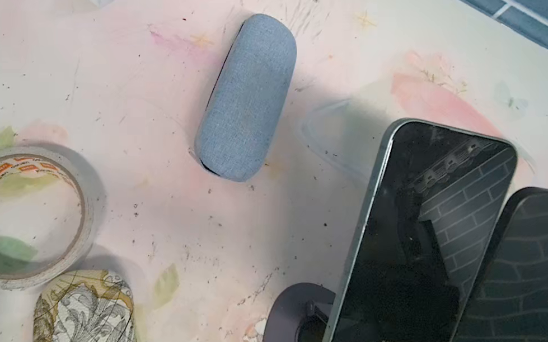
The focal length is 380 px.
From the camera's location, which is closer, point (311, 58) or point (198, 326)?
point (198, 326)

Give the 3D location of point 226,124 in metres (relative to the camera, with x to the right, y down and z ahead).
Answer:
(-0.040, -0.033, 0.297)

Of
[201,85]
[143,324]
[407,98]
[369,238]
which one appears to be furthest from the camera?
[407,98]

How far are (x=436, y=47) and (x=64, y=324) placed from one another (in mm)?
467

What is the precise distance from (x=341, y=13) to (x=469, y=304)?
0.317 metres

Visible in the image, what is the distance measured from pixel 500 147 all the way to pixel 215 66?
23.8cm

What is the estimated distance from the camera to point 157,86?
0.324 meters

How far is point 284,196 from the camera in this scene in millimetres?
330

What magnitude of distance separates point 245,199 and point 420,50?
28.7 centimetres

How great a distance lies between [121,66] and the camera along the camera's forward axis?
0.319 m

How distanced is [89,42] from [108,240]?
170mm

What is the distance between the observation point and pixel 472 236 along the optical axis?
21.6 centimetres

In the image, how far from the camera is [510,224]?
0.753 ft

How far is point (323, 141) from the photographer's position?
368 mm

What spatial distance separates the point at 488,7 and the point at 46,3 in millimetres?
560

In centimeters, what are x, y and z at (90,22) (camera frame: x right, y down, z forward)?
(-16.8, -12.6, 32.4)

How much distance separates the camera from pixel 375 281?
209mm

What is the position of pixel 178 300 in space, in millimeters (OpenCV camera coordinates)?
(-71, 89, 267)

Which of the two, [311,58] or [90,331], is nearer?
[90,331]

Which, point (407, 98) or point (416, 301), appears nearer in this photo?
point (416, 301)

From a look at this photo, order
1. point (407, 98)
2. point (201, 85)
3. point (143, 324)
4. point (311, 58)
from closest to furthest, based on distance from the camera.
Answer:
point (143, 324) < point (201, 85) < point (311, 58) < point (407, 98)

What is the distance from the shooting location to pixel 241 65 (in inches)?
12.67

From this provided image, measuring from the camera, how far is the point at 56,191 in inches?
10.26
